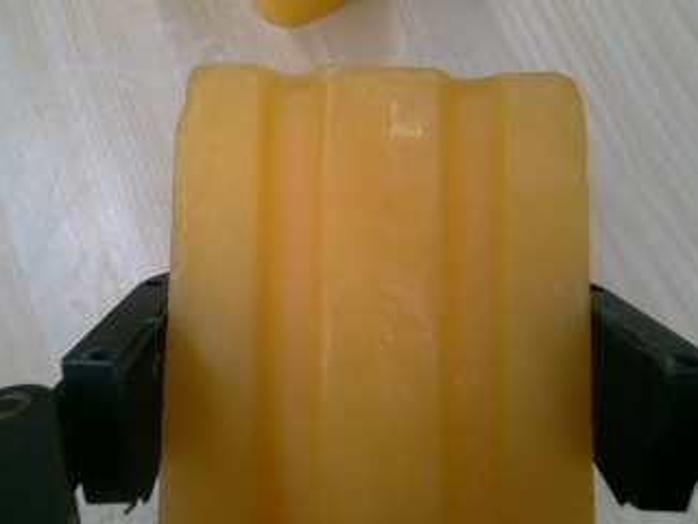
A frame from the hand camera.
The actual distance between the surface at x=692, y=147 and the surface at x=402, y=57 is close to 10.8 centimeters.
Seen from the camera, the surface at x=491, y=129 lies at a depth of 7.8 centimeters.
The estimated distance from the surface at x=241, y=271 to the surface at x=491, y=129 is 4.6 centimeters.
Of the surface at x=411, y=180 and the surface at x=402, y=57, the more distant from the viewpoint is the surface at x=402, y=57.
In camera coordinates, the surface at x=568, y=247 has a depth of 7.8 centimeters.
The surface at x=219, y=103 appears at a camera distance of 7.6 centimeters.
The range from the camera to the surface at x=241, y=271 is 7.4 centimeters.
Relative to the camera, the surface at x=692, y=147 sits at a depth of 17.6 centimeters.
